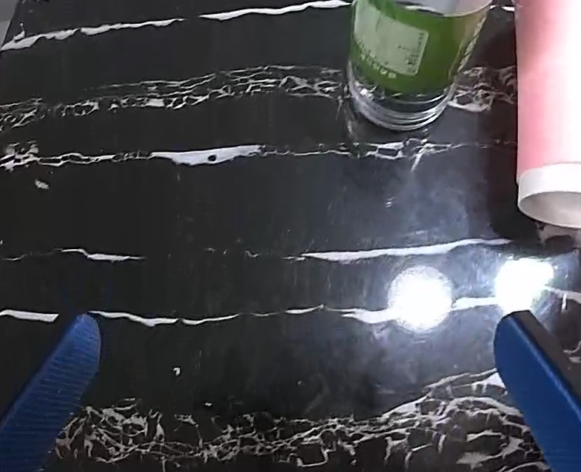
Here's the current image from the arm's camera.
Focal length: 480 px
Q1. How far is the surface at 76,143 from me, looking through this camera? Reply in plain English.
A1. The surface at 76,143 has a depth from the camera of 252 mm.

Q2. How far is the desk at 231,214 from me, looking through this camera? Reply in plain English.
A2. The desk at 231,214 has a depth from the camera of 236 mm.

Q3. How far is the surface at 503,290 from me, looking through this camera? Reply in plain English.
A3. The surface at 503,290 has a depth from the camera of 218 mm.

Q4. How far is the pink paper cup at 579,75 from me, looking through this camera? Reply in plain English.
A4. The pink paper cup at 579,75 has a depth from the camera of 171 mm.

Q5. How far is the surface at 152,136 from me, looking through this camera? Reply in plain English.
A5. The surface at 152,136 has a depth from the camera of 250 mm.

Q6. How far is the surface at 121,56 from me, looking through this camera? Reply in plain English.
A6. The surface at 121,56 has a depth from the camera of 266 mm.

